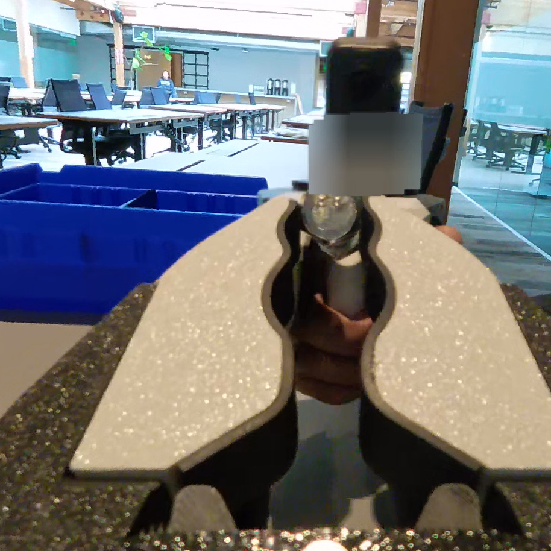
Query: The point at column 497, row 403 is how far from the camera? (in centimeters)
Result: Approximately 7.1cm.
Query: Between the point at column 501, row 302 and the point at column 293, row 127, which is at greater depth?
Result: The point at column 293, row 127.
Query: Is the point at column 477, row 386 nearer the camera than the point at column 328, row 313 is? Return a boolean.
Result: True
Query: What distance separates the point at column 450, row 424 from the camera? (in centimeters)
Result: Approximately 6.8cm.
